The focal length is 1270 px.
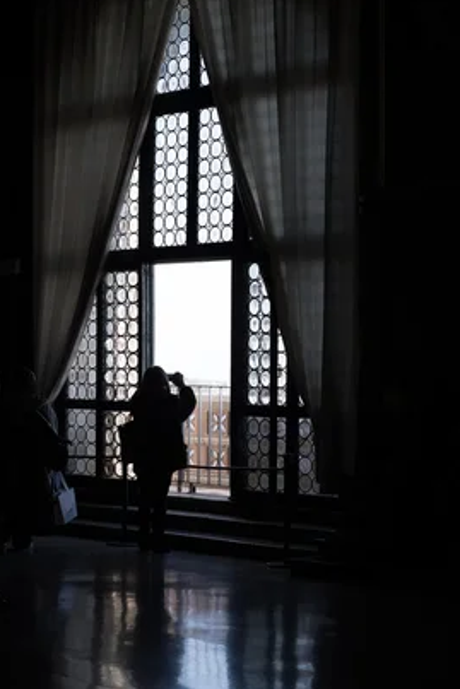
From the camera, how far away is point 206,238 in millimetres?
10035

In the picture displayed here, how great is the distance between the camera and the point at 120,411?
10.6 metres

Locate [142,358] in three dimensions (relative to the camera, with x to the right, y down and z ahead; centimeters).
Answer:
(-72, 11, 1041)

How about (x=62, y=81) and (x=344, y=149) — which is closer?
(x=344, y=149)

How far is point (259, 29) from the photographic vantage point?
9312 mm

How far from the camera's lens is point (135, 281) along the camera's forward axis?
1051 cm

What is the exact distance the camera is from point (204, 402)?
33.4 feet

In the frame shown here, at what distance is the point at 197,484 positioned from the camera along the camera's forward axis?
1031 centimetres

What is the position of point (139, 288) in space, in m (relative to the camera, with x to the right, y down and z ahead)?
(-0.75, -0.47, 10.46)

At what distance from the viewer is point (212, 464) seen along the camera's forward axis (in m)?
10.0

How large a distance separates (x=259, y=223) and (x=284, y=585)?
8.87ft

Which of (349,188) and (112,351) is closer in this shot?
(349,188)

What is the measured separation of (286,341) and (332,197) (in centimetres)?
105

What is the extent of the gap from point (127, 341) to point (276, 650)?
473 centimetres

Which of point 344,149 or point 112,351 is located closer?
point 344,149

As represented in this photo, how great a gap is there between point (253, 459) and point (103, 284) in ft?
7.16

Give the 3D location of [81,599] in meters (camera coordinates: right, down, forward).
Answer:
(-0.88, 1.50, 7.43)

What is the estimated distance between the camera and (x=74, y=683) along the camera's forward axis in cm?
550

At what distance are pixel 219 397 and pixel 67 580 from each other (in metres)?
2.45

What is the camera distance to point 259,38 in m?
9.30

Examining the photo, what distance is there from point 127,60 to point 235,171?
5.11 ft
